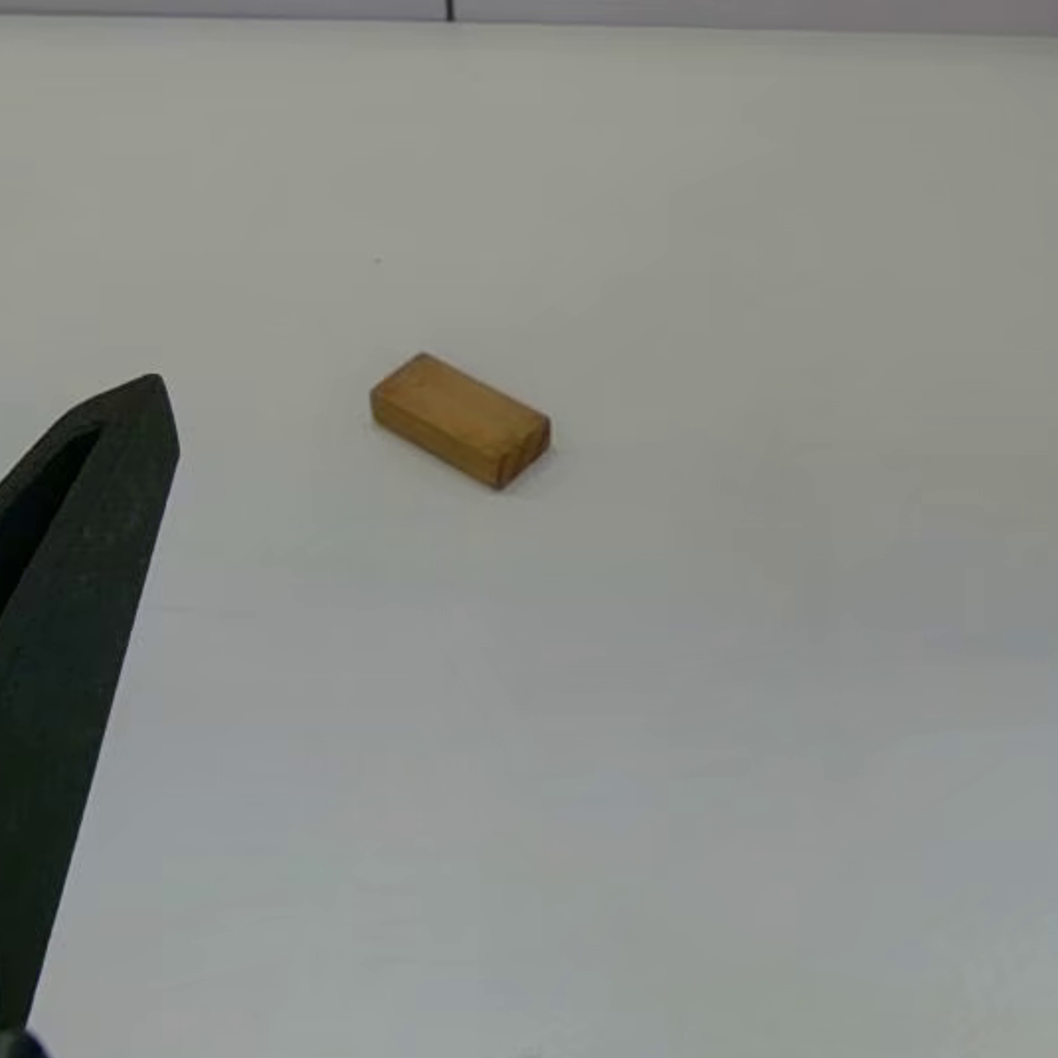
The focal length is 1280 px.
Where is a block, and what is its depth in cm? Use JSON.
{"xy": [457, 420], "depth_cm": 42.9}
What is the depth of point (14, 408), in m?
0.462
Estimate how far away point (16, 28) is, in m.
0.704
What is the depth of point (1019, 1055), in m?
0.292
